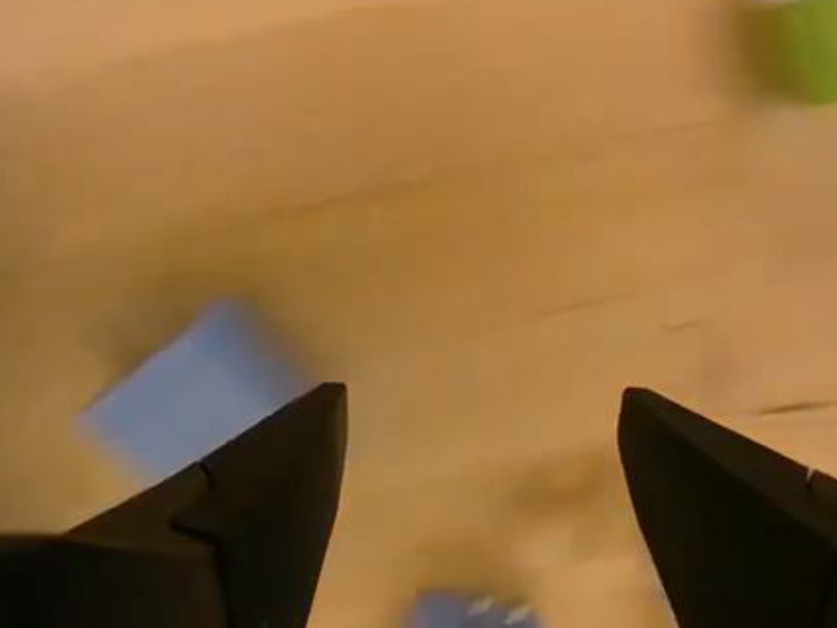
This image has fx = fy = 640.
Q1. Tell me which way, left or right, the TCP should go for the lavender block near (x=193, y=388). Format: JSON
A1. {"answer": "left"}

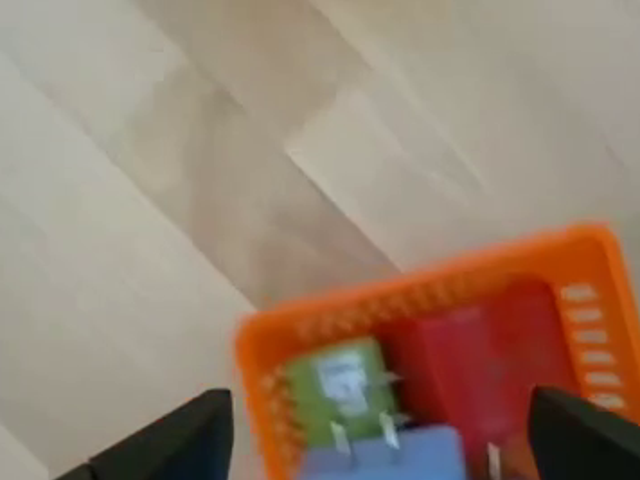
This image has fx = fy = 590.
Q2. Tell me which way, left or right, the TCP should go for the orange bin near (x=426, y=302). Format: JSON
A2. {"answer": "right"}

